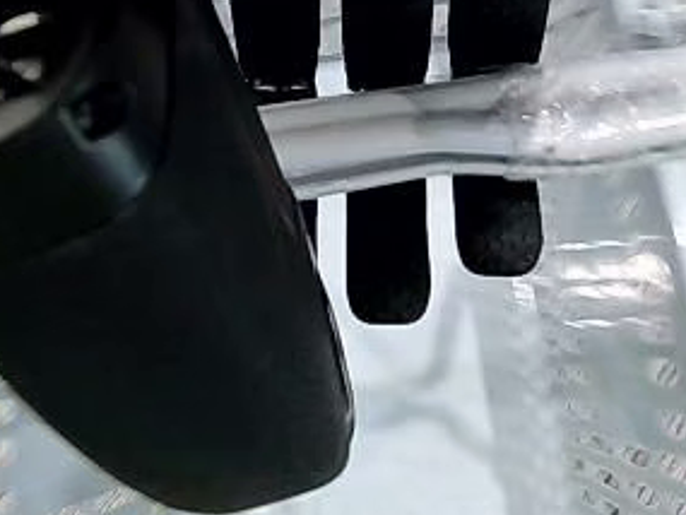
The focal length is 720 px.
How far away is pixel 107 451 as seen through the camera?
8.0 cm

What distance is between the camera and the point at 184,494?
3.64 inches

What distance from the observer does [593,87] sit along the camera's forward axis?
102 millimetres

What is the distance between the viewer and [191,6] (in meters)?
0.060

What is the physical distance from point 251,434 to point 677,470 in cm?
21.9

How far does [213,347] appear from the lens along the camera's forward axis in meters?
0.074

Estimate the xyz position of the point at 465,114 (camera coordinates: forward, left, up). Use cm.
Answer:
(9.9, -1.7, 2.0)

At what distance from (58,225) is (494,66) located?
3.07 inches

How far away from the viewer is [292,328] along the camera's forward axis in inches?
3.22

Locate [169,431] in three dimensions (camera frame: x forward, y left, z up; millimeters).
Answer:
(79, 18, -18)

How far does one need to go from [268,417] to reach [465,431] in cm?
37.4

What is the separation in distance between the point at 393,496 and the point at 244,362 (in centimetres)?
38.2

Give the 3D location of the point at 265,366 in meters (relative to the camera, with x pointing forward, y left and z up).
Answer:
(0.081, 0.008, -0.012)

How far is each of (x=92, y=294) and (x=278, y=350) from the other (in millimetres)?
24

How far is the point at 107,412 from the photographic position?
0.074 m

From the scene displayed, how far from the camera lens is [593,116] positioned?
0.101 metres

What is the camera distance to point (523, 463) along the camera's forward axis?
1.408 feet
